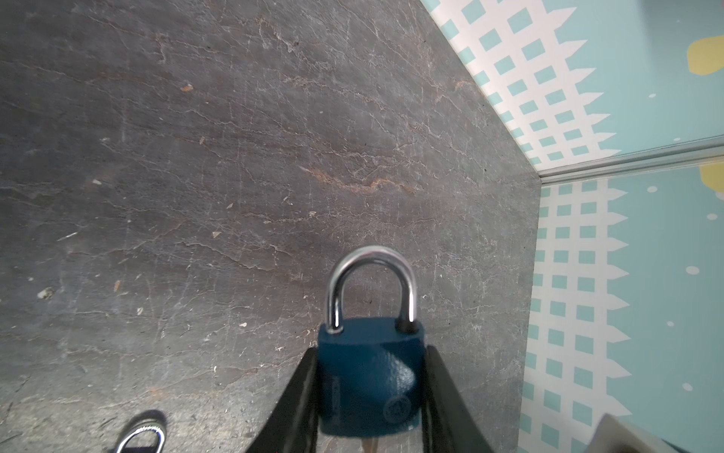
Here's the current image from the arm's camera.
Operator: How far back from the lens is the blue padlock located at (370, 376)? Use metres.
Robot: 0.078 meters.
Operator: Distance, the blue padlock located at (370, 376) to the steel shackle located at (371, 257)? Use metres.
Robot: 0.035 meters.
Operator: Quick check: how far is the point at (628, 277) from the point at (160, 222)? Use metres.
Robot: 0.779 meters.
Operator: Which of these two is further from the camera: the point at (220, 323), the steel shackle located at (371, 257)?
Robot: The point at (220, 323).
